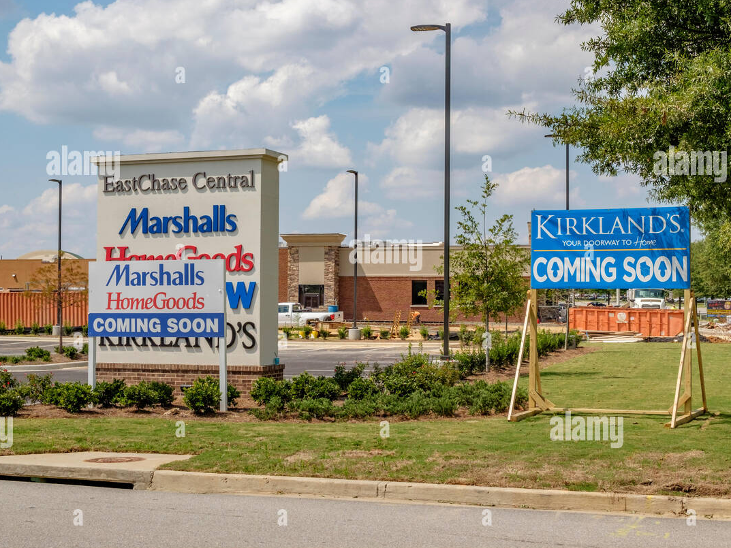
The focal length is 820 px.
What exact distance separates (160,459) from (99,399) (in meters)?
4.71

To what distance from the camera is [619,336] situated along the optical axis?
133 feet

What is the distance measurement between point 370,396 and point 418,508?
624 centimetres

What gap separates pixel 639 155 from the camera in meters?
10.9

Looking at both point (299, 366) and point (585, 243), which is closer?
point (585, 243)

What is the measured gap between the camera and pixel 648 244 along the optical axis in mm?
12978

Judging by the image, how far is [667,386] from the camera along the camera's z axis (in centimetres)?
1800

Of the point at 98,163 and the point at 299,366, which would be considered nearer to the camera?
the point at 98,163

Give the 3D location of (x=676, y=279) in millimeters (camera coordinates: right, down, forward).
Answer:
(4886, 85, 12735)

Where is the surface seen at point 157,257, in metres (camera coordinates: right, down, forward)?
(-4.06, -0.32, 16.11)

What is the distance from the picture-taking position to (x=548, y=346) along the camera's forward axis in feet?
89.4

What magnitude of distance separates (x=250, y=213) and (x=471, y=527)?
9.60 meters

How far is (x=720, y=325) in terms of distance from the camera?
40.5 metres

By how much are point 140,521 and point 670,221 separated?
9283mm

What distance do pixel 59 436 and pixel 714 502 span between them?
8379 mm

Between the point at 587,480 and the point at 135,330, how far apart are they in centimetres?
941

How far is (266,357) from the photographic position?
15571mm

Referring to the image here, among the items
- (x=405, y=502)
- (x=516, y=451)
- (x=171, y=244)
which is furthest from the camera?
(x=171, y=244)

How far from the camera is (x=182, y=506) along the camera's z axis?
8.08 meters

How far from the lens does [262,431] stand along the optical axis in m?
11.5

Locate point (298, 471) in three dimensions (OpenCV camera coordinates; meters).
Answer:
(-0.74, 2.18, 9.04)

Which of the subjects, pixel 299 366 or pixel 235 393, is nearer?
pixel 235 393

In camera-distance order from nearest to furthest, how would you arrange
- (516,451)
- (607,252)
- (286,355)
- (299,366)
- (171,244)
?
1. (516,451)
2. (607,252)
3. (171,244)
4. (299,366)
5. (286,355)
